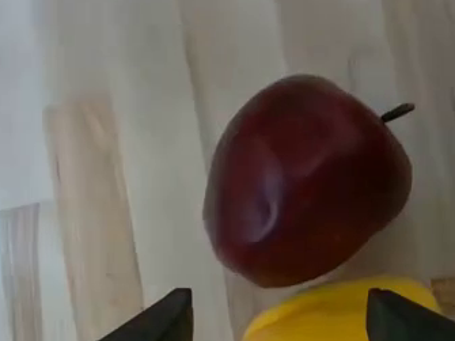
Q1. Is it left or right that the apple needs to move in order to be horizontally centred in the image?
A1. Left.

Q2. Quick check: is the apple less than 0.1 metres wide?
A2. Yes.

